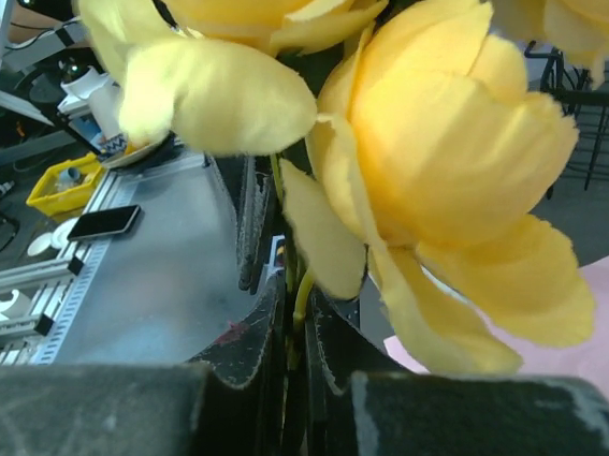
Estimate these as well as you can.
pixel (87, 350) rearward offset from pixel (52, 422) - 58.9 centimeters
pixel (334, 143) camera depth - 8.4 centimeters
pixel (334, 143) / pixel (337, 337) distance - 4.0 centimeters
